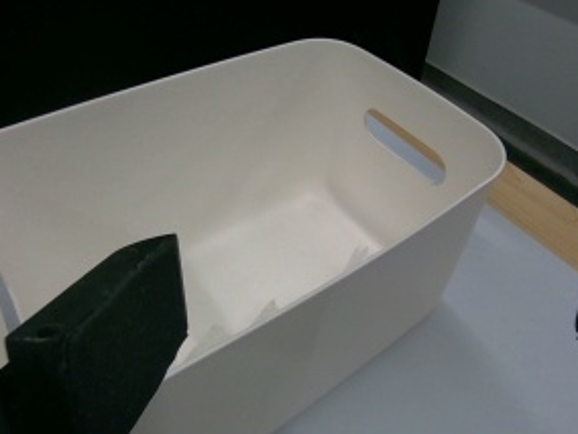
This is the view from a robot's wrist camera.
Is the gap between the camera and the point at (519, 341) smaller than 76 cm? Format: JSON
=> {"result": true}
I want to know how far the point at (428, 390) is from the camera. Give it in centimeters. Format: JSON
=> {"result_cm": 28.8}
In terms of depth, which comes first from the camera: the point at (100, 27) or the point at (438, 64)? Format: JSON
=> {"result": "point at (100, 27)"}
What is the distance between the camera and the point at (271, 298) (centimeters)? Format: JSON
=> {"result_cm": 34.2}
From the camera's point of view, is the point at (556, 45) more than 64 cm away? Format: JSON
=> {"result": true}
